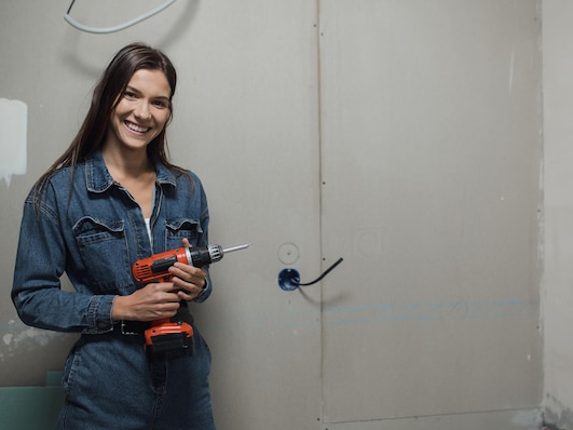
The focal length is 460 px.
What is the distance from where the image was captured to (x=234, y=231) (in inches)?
62.3

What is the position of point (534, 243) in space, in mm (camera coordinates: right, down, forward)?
(939, 108, 1721)

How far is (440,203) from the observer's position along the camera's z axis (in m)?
1.67

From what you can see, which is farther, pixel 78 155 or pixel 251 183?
pixel 251 183

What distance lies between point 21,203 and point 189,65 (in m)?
0.71

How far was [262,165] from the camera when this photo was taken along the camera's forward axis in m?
1.59

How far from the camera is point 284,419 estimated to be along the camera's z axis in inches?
63.8

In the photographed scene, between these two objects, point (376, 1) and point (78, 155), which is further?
point (376, 1)

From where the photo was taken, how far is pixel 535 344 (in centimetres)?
173

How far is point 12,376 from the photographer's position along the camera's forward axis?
1.50m

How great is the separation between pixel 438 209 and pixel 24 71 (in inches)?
58.1

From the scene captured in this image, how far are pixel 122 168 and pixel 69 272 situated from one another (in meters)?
0.30

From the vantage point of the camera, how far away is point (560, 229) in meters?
1.64

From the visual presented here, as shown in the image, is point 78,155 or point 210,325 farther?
point 210,325

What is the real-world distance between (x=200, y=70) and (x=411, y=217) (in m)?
0.90

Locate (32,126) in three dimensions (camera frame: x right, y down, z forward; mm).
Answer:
(-821, -285, 1502)

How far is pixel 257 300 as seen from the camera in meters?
1.60

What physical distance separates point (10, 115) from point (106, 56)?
358 mm

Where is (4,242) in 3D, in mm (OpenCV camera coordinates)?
(-909, 89, 1495)

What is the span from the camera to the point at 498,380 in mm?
1707

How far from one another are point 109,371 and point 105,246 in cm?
29
